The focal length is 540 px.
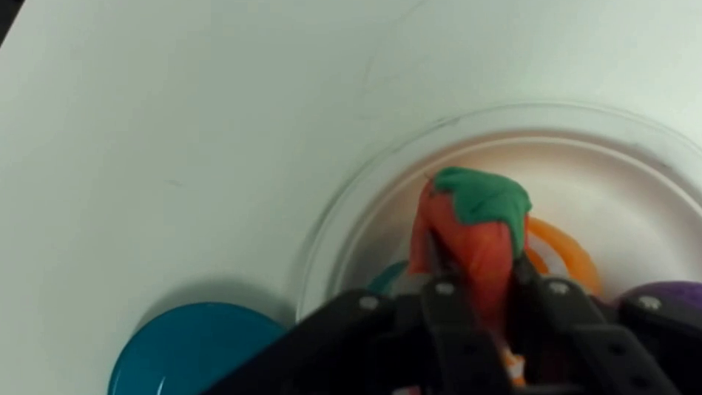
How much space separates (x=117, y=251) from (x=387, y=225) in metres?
0.123

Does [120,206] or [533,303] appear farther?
[120,206]

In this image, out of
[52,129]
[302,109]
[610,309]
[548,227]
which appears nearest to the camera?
[610,309]

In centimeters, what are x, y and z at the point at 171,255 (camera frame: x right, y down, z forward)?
(-8.0, 2.6, 24.3)

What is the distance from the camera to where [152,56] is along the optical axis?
241 millimetres

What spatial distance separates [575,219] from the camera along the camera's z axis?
205mm

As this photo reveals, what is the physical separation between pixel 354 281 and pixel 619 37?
0.141 meters

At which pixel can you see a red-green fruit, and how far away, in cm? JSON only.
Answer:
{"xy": [479, 225], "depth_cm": 14.2}

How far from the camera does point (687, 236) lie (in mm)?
197

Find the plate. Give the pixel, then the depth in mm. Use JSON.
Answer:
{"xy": [631, 225], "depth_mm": 202}

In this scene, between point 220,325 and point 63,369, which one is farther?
point 63,369

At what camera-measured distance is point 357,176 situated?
0.225 meters

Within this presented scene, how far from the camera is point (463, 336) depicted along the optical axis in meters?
0.100

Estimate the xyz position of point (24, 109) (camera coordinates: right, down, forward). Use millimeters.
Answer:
(-150, -40, 254)

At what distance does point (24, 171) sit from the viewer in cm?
25.5

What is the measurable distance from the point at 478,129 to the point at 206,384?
157 mm

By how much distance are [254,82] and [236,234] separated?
6.6 cm

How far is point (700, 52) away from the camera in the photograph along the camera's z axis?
197 millimetres

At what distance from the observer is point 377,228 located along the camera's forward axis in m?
0.225
